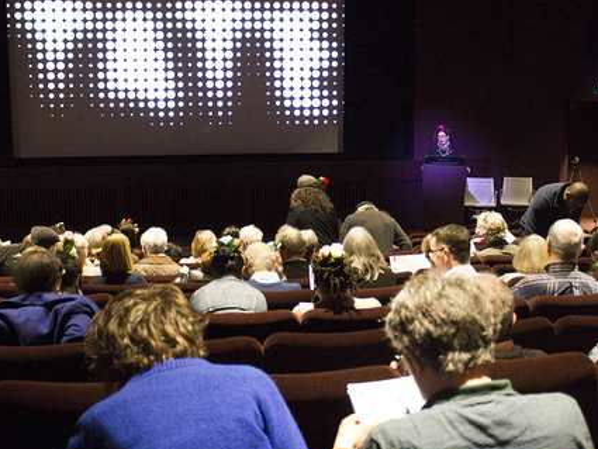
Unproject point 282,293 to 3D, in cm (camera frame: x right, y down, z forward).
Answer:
(-9, 36, 426)

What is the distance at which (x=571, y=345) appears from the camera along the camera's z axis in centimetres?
326

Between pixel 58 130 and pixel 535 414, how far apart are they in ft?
33.0

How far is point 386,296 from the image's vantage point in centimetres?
426

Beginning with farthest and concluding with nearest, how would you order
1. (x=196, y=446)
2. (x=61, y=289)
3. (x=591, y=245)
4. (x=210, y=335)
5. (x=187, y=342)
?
(x=591, y=245) > (x=61, y=289) > (x=210, y=335) > (x=187, y=342) > (x=196, y=446)

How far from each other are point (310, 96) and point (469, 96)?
224 cm

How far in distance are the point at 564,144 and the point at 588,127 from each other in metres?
0.46

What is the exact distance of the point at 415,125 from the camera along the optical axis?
11.3 meters

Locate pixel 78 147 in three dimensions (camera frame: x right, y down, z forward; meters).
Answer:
(-2.95, -1.04, 10.93)

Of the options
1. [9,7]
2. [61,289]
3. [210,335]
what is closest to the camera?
[210,335]

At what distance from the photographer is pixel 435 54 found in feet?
36.9

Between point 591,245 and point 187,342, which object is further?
point 591,245

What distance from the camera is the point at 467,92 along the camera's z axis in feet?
37.4

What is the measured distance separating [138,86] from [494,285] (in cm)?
892

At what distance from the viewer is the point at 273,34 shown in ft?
36.2

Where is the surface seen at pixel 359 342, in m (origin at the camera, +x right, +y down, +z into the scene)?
(0.22, 0.43, 3.00)

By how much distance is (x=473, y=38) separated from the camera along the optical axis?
11.4 m

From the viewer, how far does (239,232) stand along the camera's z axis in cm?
645

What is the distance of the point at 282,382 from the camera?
232 cm

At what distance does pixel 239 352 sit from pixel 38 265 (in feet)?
3.59

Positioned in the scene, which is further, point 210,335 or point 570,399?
point 210,335

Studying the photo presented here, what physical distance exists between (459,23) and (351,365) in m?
9.10

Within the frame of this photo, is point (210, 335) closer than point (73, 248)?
Yes
